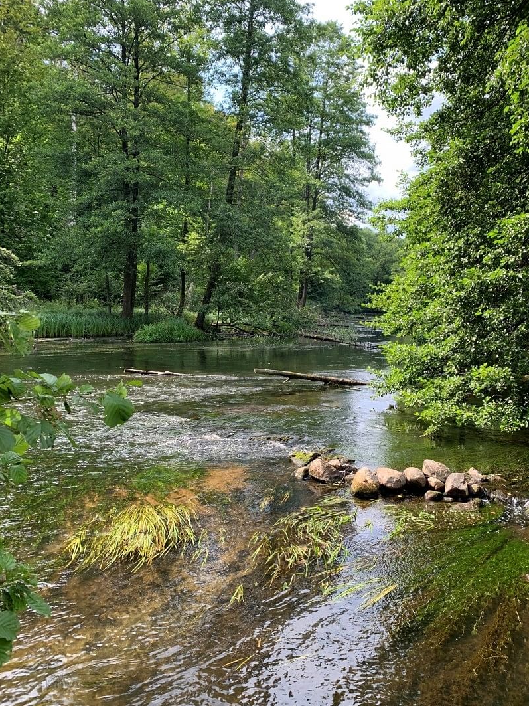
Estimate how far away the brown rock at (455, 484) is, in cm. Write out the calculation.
Opposite edges: (456, 472), (456, 499)
True span ≈ 35.1 cm
Span in pixels = 499 - 472 = 27 px
Focal length ≈ 440 px
Depth = focal length * true span / span in pixels = 440 * 35.1 / 27 = 572.0 cm
